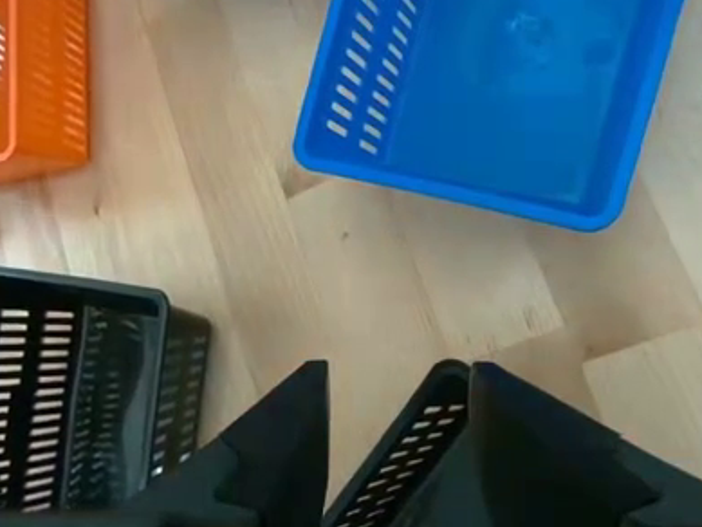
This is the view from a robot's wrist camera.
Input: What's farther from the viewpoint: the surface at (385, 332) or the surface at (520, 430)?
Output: I think the surface at (385, 332).
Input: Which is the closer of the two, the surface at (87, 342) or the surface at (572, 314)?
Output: The surface at (572, 314) is nearer the lens.
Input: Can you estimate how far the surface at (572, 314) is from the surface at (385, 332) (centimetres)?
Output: roughly 7.8 centimeters
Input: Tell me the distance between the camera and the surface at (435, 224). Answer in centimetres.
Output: Approximately 25.2 centimeters.
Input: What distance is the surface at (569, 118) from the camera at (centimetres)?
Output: Approximately 23.4 centimeters.
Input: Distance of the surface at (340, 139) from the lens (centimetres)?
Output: The surface at (340, 139) sits about 23.1 centimeters away.
